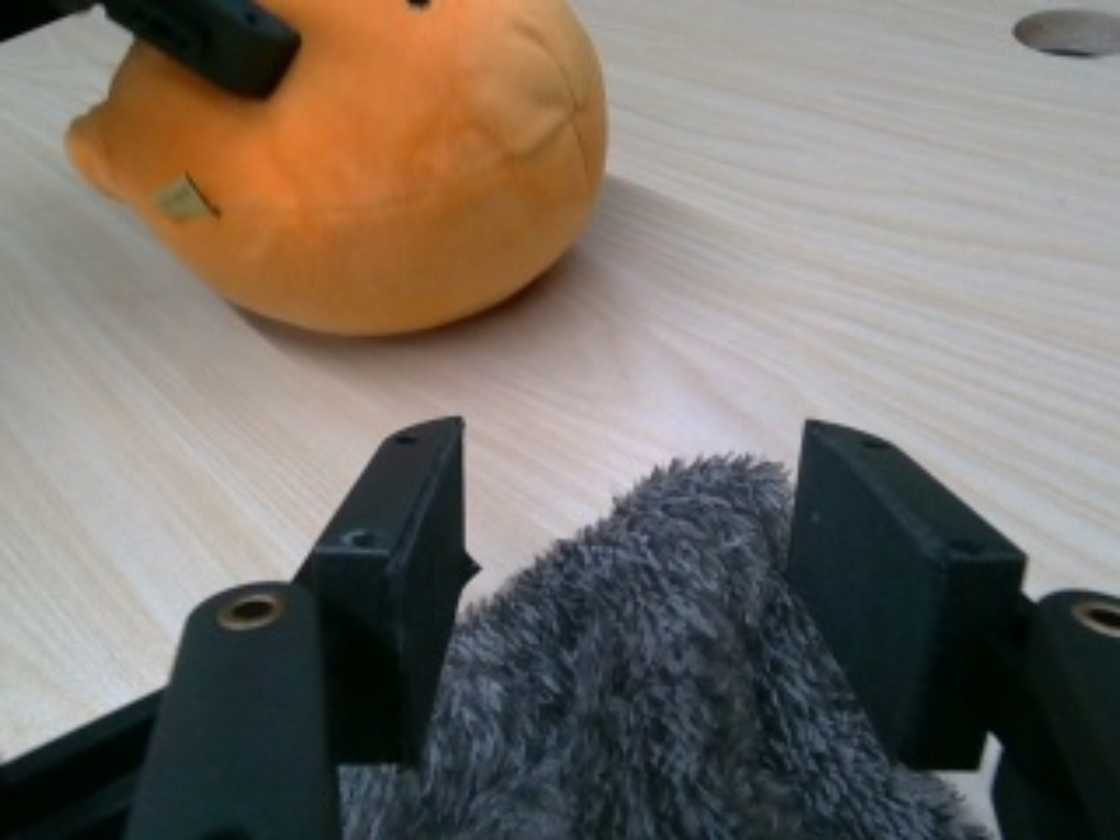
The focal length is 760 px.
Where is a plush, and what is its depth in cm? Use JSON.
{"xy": [393, 194], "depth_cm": 18.7}
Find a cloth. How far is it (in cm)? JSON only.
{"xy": [638, 698], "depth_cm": 11.4}
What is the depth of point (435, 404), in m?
0.225
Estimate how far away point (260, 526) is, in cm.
20.3
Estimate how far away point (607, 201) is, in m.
0.284
